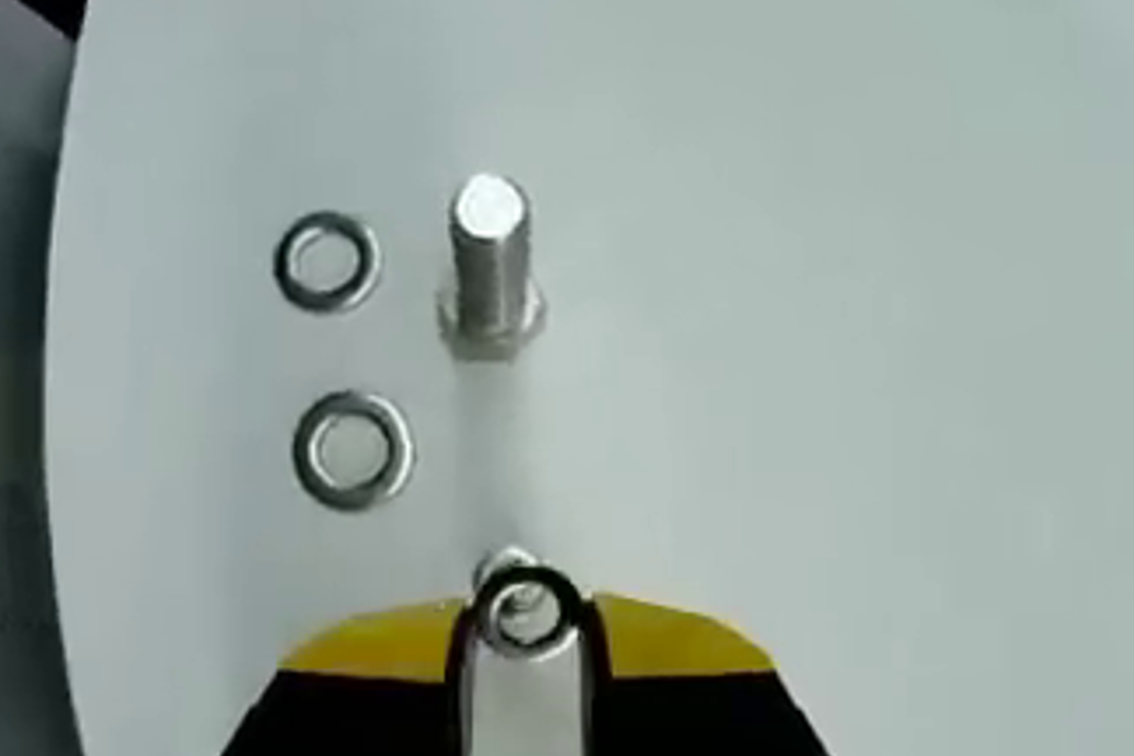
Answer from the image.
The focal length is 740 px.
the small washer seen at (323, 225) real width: 3.6 cm
